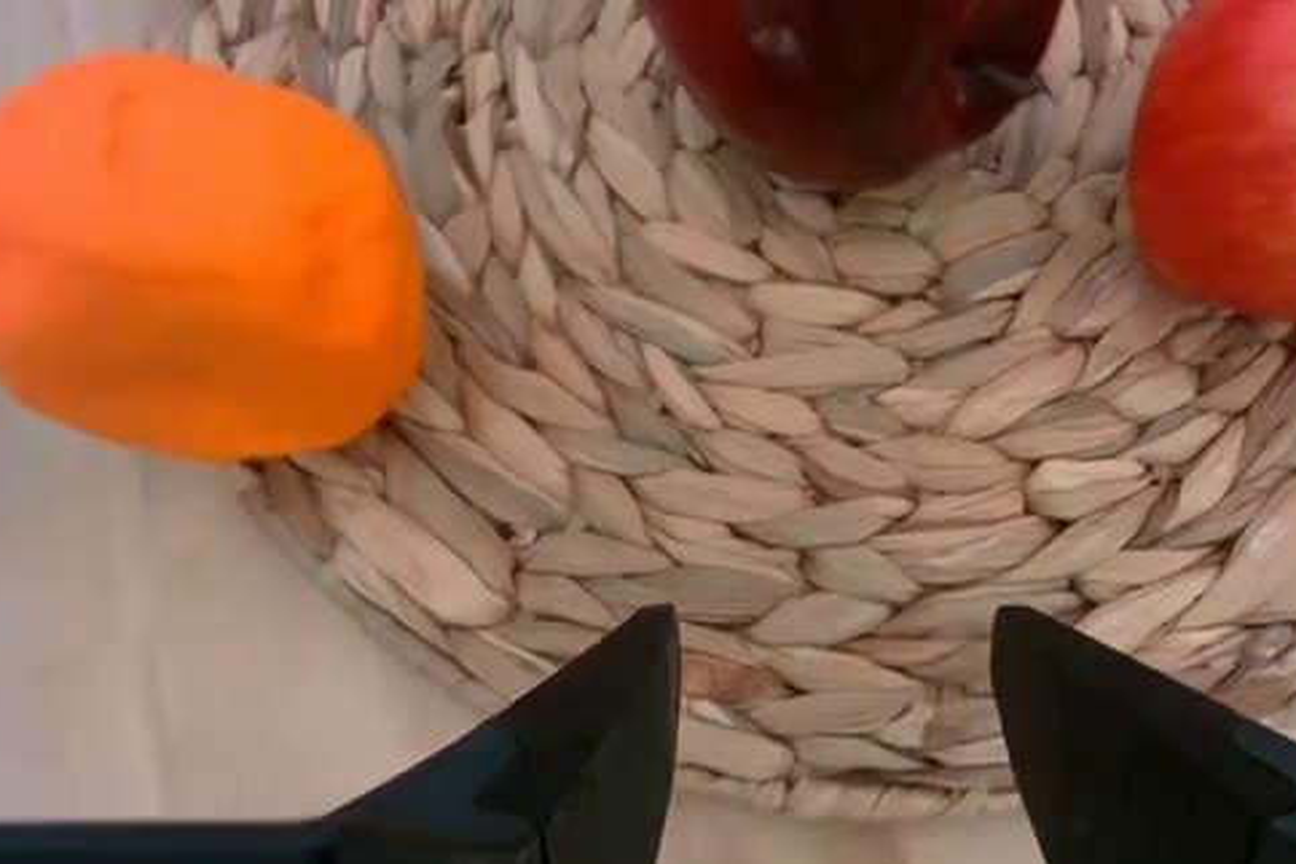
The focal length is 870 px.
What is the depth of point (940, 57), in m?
0.156
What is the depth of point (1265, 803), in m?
0.061
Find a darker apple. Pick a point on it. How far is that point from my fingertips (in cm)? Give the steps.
Where the fingertips would meet: at (853, 634), depth ~ 10.9 cm
Darker apple: at (854, 84), depth ~ 15.8 cm
Forward = object depth - fingertip depth = 15.8 - 10.9 = 4.9 cm
Right of the fingertips ~ 0.5 cm
Down from the fingertips ~ -9.2 cm
Total distance = sqrt(forward**2 + right**2 + down**2) = sqrt(4.9**2 + 0.5**2 + (-9.2)**2) = 10.4 cm
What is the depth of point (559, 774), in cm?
6.3
